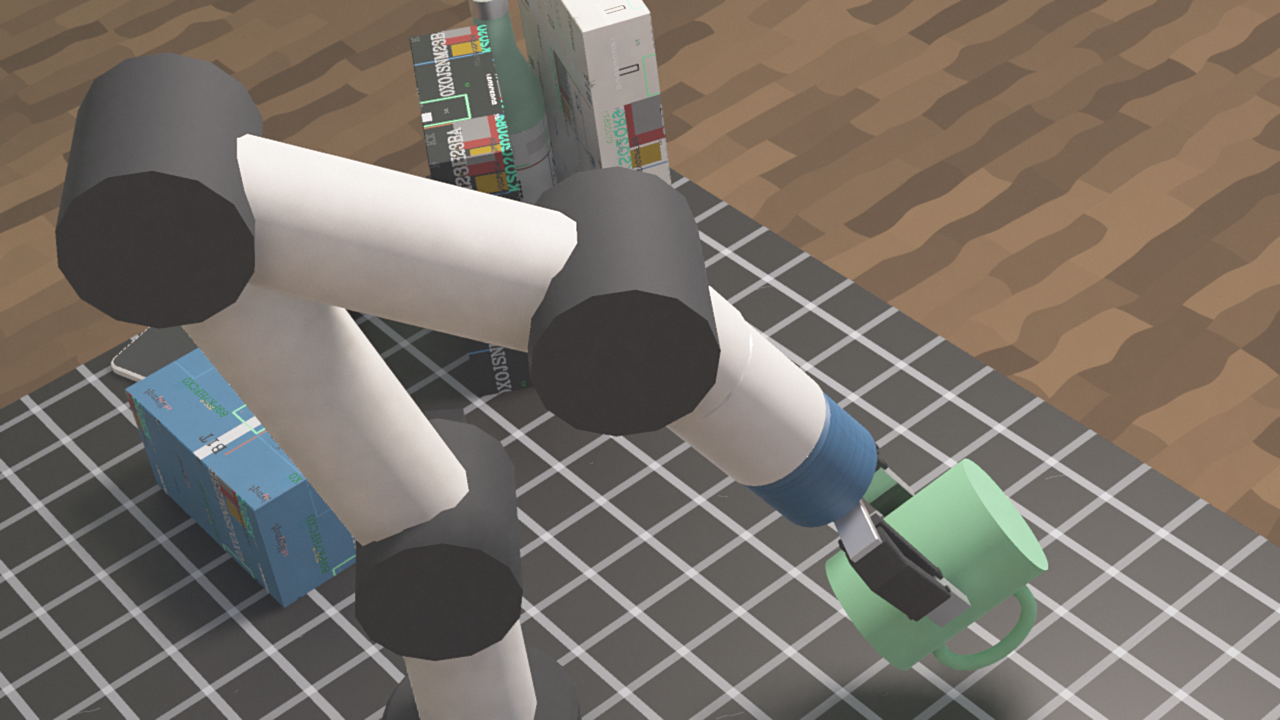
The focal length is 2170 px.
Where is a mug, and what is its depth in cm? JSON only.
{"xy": [965, 555], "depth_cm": 130.5}
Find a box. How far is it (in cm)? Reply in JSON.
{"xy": [237, 479], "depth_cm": 149.8}
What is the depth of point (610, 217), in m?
1.124
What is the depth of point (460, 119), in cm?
157.7
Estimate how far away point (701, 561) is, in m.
1.528
